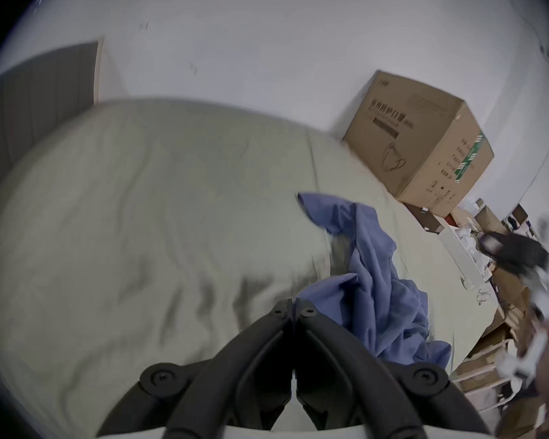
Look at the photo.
Where along the depth axis is the spot at pixel (205, 142), counting from the camera?
[A] 1793 millimeters
[B] 492 millimeters
[C] 258 millimeters
[D] 939 millimeters
Answer: B
What's the depth of the spot at pixel (184, 285) in this frame?
[A] 464 millimeters
[B] 106 millimeters
[C] 50 millimeters
[D] 221 millimeters
Answer: D
I'm wondering how far the spot at pixel (435, 197) is from the spot at pixel (184, 285).
[A] 555 millimeters
[B] 985 millimeters
Answer: B
